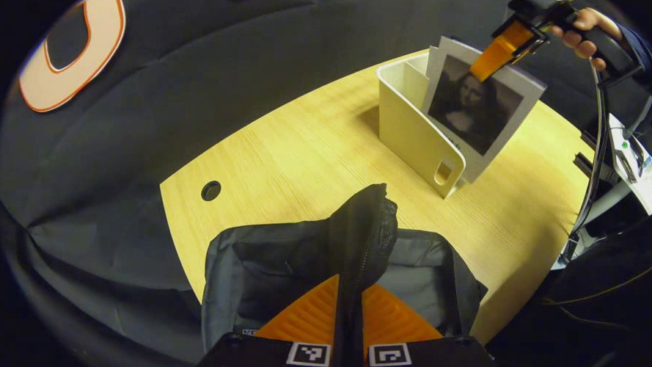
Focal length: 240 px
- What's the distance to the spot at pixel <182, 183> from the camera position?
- 54.6cm
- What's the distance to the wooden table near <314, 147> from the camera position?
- 54.3cm
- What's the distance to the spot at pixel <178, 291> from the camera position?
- 67.3cm
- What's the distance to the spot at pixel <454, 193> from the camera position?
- 43.3cm
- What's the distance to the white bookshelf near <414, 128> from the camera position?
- 38.3cm
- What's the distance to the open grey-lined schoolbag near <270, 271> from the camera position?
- 34.8cm
